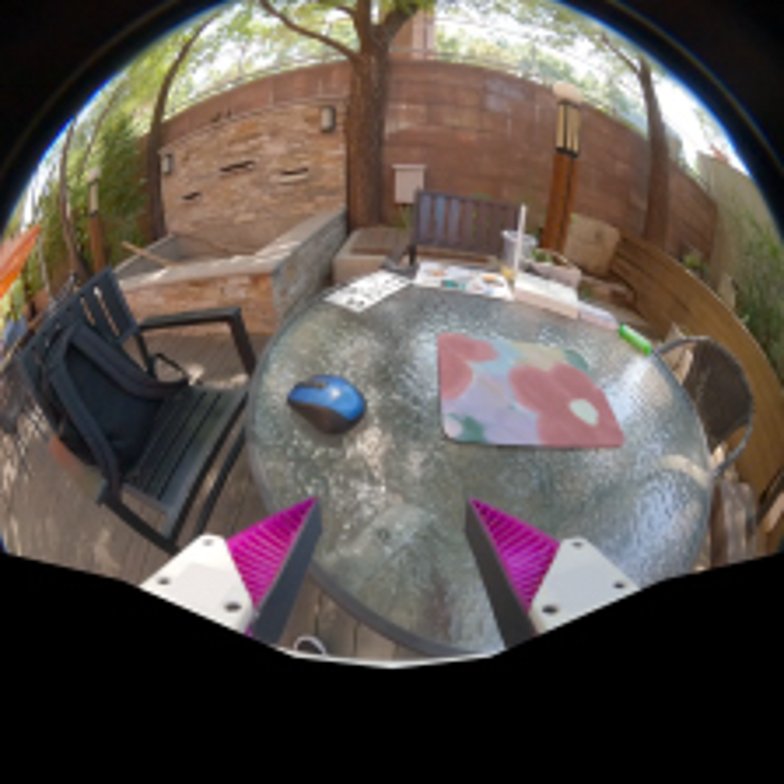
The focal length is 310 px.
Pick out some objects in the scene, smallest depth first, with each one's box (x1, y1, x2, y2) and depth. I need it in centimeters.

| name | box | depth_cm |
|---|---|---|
| blue computer mouse | [287, 374, 368, 434] | 31.5 |
| floral mouse pad | [438, 332, 623, 448] | 37.4 |
| green marker | [620, 326, 651, 354] | 50.4 |
| white box | [514, 273, 581, 318] | 55.5 |
| paper sheet | [326, 270, 410, 312] | 56.2 |

